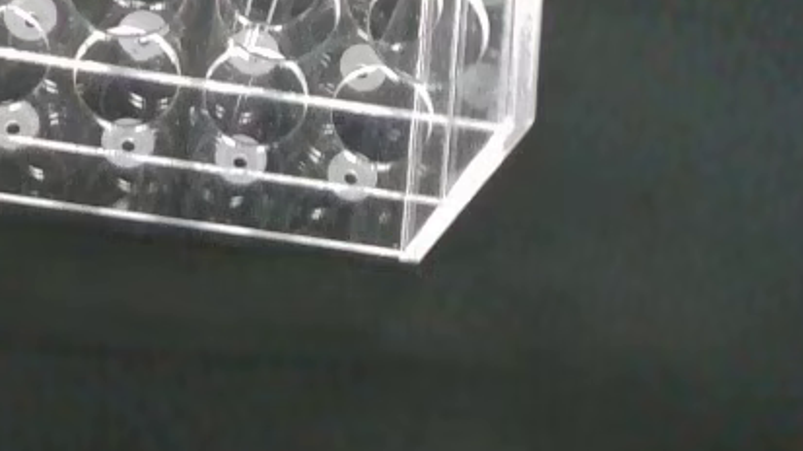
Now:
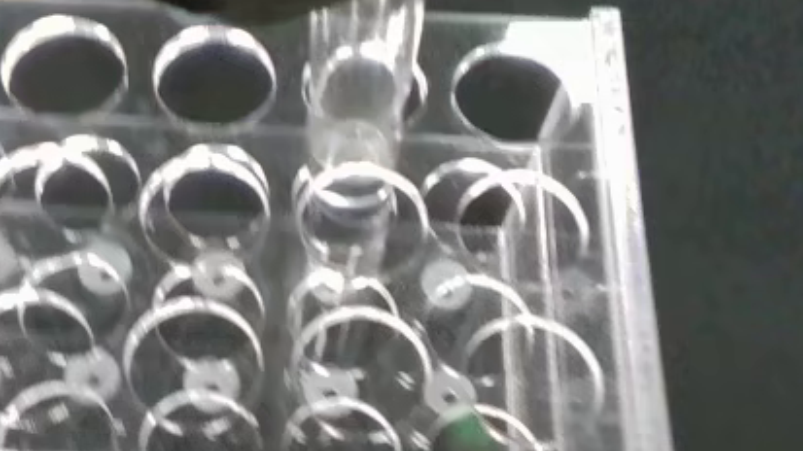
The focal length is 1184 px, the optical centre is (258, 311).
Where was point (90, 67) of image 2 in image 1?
out of view
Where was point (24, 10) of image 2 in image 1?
out of view
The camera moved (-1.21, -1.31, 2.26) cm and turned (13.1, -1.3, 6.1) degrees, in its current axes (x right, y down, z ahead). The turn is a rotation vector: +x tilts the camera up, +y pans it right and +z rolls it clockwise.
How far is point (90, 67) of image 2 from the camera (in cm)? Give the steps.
In image 1: out of view, so can't triangulate
Depth by eye ≈ 27.8 cm
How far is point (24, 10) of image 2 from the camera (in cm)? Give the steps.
In image 1: out of view, so can't triangulate
Depth by eye ≈ 28.4 cm
